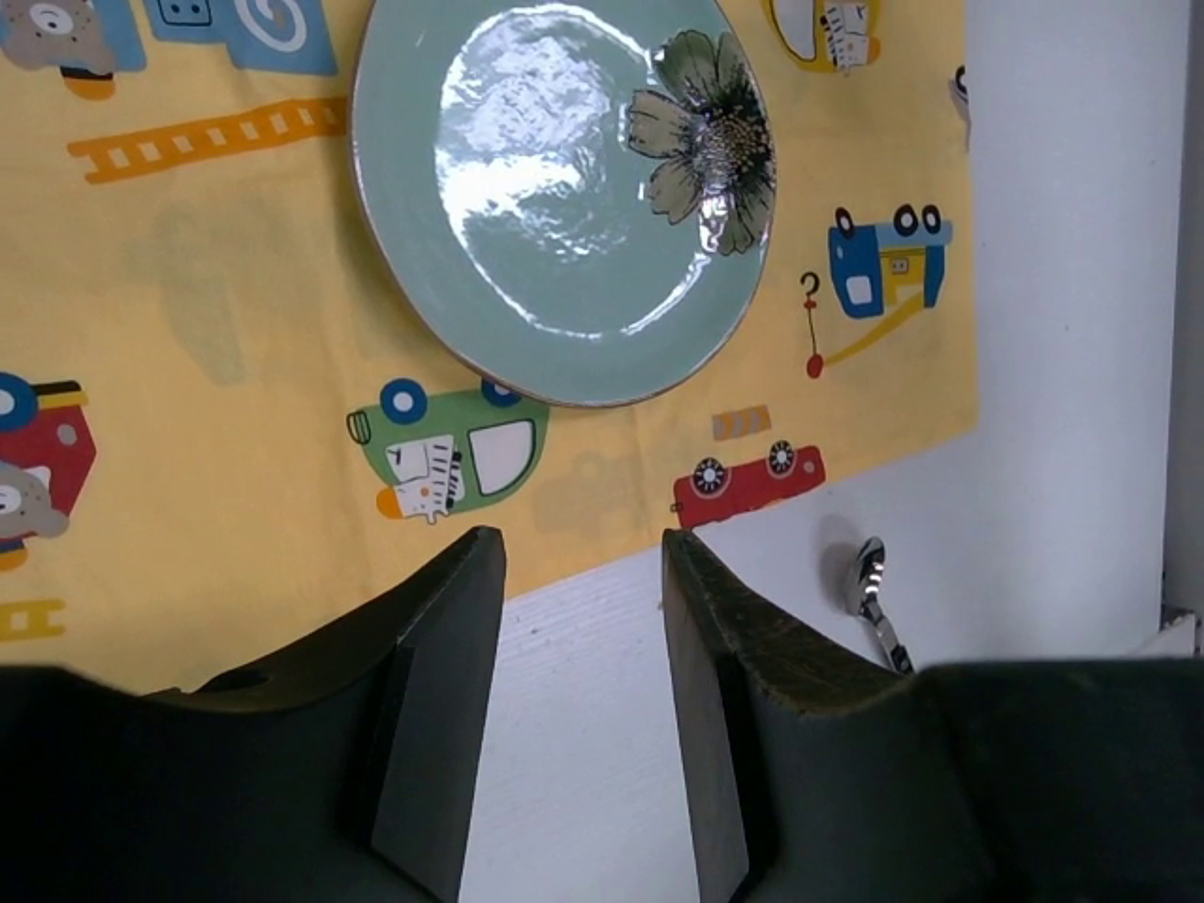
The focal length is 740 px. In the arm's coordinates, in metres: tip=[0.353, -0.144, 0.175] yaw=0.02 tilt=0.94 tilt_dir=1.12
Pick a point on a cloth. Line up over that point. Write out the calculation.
Cloth: at (207, 330)
Where the gripper would land: (377, 474)
Error right in the image ≈ -0.057 m
Error up in the image ≈ 0.054 m
Image right, in the arm's axes = (cos(yaw), sin(yaw)) = (cos(0.02), sin(0.02)) = (1.000, 0.020)
Image up, in the arm's axes = (-sin(yaw), cos(yaw)) = (-0.020, 1.000)
Move = error right × image right + error up × image up = -0.057 × (1.000, 0.020) + 0.054 × (-0.020, 1.000) = (-0.058, 0.053) m
Target = tip + move = (0.353, -0.144) + (-0.058, 0.053) = (0.295, -0.091) m
Length of the move = √((-0.058)² + 0.053²) = 0.079 m
Already lined up (within 0.02 m)? 0.079 ≥ 0.02, so no
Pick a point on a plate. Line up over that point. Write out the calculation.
Plate: at (561, 160)
Where the gripper would land: (377, 474)
Error right in the image ≈ 0.078 m
Error up in the image ≈ 0.128 m
Image right, in the arm's axes = (cos(yaw), sin(yaw)) = (cos(0.02), sin(0.02)) = (1.000, 0.020)
Image up, in the arm's axes = (-sin(yaw), cos(yaw)) = (-0.020, 1.000)
Move = error right × image right + error up × image up = 0.078 × (1.000, 0.020) + 0.128 × (-0.020, 1.000) = (0.075, 0.130) m
Target = tip + move = (0.353, -0.144) + (0.075, 0.130) = (0.428, -0.014) m
Length of the move = √(0.075² + 0.130²) = 0.150 m
Already lined up (within 0.02 m)? 0.150 ≥ 0.02, so no
